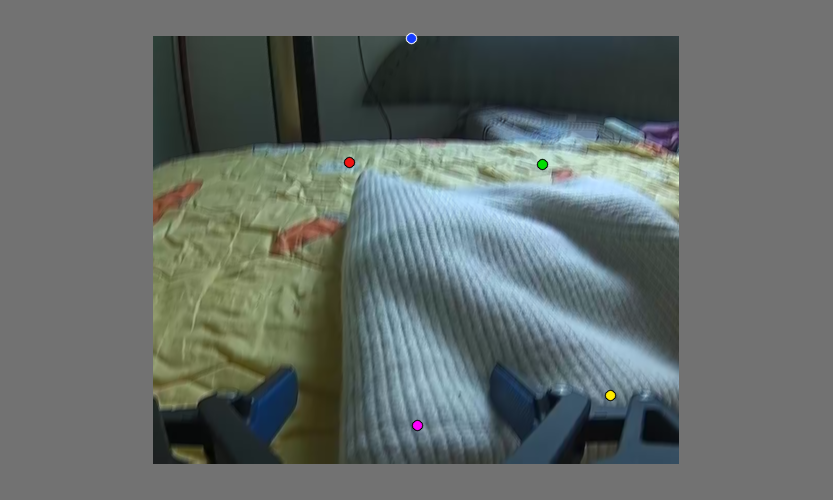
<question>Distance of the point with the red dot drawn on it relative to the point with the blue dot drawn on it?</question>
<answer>97.6 cm.</answer>
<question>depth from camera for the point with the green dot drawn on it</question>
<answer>62.9 cm.</answer>
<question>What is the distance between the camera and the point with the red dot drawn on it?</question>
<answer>61.0 cm.</answer>
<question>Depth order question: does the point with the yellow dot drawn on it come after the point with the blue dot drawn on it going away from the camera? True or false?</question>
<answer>False.</answer>
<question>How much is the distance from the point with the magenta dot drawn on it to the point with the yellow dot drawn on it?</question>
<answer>7.8 cm.</answer>
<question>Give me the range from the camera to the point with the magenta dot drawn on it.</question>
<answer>12.4 cm.</answer>
